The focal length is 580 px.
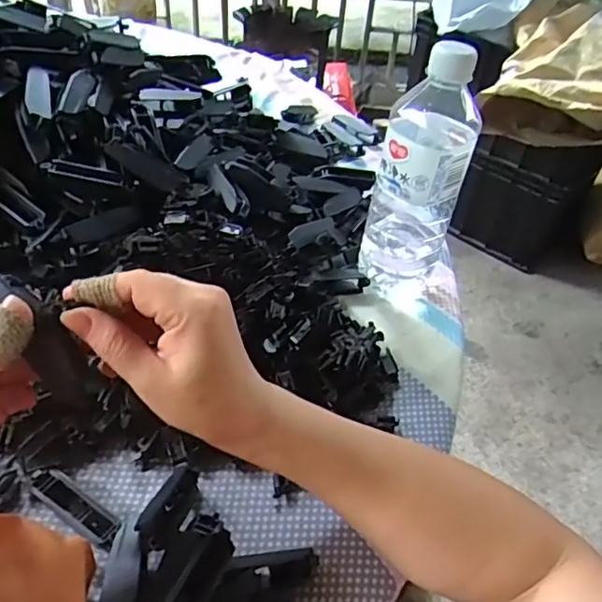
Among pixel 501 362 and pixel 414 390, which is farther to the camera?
pixel 501 362

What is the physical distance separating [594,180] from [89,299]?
2295 millimetres

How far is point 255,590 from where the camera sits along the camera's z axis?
311 millimetres

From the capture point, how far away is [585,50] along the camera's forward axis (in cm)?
148.6

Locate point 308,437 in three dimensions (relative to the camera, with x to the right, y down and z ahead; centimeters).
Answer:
(0.4, 7.5, 31.5)

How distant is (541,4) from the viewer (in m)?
1.63

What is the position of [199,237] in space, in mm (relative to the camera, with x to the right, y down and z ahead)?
(-79, -49, 448)

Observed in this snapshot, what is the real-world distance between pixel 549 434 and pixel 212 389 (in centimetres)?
136.5

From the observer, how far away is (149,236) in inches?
16.91

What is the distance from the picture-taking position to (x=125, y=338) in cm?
28.2

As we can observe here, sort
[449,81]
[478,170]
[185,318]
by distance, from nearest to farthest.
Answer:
[185,318] → [449,81] → [478,170]

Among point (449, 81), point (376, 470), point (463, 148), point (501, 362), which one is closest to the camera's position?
point (376, 470)

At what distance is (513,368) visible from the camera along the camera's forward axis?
5.187 ft

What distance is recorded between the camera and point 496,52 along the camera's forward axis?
1.76 metres

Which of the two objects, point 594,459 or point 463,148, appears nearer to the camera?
point 463,148

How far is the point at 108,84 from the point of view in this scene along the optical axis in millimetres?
528

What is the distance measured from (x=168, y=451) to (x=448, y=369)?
0.755ft

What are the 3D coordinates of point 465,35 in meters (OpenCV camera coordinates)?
(0.502, -0.807, 1.752)

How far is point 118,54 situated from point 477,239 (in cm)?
173.5

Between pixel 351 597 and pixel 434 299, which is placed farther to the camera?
pixel 434 299

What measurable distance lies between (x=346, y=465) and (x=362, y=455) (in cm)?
1.0

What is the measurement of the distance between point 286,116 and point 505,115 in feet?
3.49

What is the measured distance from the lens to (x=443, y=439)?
16.54 inches
